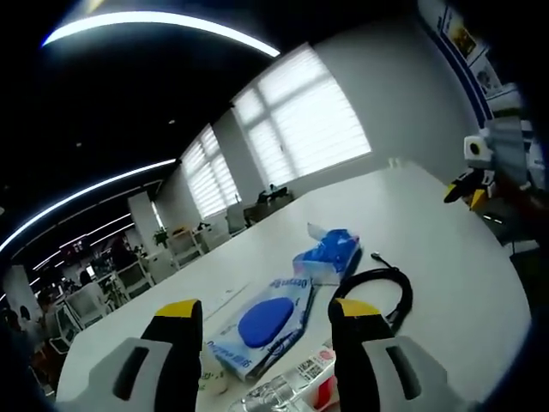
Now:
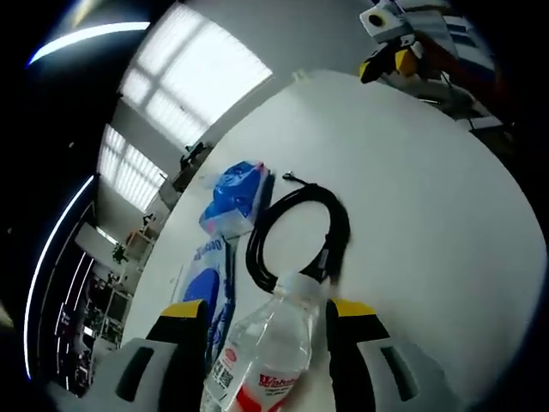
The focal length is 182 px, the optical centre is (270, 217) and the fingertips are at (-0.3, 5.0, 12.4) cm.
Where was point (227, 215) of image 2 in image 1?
[324, 264]
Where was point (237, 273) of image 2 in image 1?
[312, 310]
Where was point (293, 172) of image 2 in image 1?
[380, 253]
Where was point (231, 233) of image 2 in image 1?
[317, 280]
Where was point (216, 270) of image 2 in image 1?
[293, 302]
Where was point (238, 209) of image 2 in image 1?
[334, 264]
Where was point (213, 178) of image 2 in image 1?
[320, 230]
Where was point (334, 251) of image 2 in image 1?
[401, 314]
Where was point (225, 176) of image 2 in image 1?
[330, 234]
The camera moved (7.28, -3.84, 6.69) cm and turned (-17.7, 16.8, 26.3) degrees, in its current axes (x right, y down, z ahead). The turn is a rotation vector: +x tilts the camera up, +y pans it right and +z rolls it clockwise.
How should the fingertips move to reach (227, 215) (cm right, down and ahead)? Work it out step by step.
Match in image 1: (324, 264)
Lens distortion: too large to triangulate
Depth: about 26.2 cm
Right of the camera = (x - centre x) * depth / focal length = (227 - 270) * 26.2 / 182 = -6.2 cm
Down from the camera = (y - centre y) * depth / focal length = (215 - 217) * 26.2 / 182 = -0.3 cm
Offset = (right, down, depth) - fingertips = (-6.2, -0.3, 26.2) - (-0.3, 5.0, 12.4) = (-5.9, -5.3, 13.8) cm
Between the fingers? no
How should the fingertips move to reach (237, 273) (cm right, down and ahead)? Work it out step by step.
Match in image 1: (312, 310)
Lens distortion: too large to triangulate
Depth: about 23.7 cm
Right of the camera: about -4.6 cm
Down from the camera: about 7.6 cm
Offset = (right, down, depth) - fingertips = (-4.6, 7.6, 23.7) - (-0.3, 5.0, 12.4) = (-4.3, 2.6, 11.3) cm
Between the fingers? no
